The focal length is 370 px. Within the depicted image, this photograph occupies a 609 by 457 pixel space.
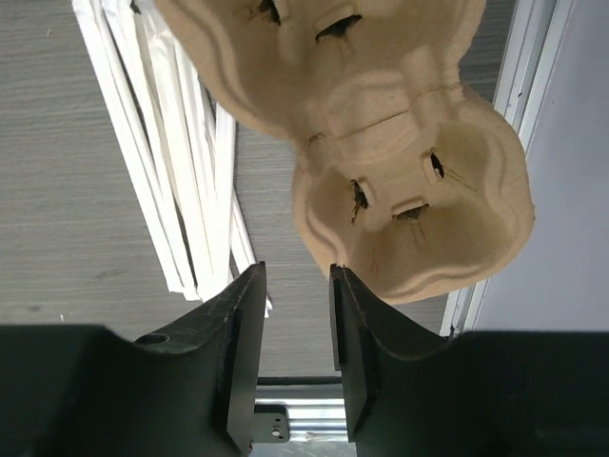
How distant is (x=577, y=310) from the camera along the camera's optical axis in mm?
236

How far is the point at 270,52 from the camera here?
159mm

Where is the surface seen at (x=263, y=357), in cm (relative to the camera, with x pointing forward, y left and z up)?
(37.5, 4.3, -13.0)

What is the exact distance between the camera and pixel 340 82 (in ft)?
0.47

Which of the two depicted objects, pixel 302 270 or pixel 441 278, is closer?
pixel 441 278

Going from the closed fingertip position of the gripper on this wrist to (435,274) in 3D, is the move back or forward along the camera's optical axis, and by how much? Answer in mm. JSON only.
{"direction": "forward", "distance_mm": 47}

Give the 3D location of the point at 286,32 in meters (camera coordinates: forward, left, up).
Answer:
(0.164, 0.008, 0.087)

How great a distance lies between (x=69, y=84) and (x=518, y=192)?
25.5cm

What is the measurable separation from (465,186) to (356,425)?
5.50 inches

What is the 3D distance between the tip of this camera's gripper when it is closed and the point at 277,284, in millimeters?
170

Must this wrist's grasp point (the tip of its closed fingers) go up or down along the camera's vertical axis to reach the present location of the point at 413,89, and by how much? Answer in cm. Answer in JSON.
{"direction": "up", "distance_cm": 7.1}

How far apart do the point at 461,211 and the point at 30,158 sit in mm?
282

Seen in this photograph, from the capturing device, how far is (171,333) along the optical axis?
0.08 m

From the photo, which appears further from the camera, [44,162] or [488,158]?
[44,162]

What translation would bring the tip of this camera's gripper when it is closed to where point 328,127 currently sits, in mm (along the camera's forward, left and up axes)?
(2, -12, 59)

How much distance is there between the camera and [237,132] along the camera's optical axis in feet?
0.79

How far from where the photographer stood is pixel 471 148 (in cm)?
16.5

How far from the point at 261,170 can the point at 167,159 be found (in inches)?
2.45

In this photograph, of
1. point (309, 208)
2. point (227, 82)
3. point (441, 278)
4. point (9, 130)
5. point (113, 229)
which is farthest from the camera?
point (113, 229)

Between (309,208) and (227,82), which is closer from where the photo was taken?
(227,82)

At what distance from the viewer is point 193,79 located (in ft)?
0.70

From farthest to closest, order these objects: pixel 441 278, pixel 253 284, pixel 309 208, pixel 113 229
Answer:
1. pixel 113 229
2. pixel 441 278
3. pixel 309 208
4. pixel 253 284

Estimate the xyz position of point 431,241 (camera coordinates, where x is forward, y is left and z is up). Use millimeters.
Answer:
(205, -69, -7)

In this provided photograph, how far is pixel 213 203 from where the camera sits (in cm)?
26.1

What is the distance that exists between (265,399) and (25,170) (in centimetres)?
31.7

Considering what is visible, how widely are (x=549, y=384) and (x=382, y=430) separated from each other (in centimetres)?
4.2

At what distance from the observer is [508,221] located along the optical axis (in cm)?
17.3
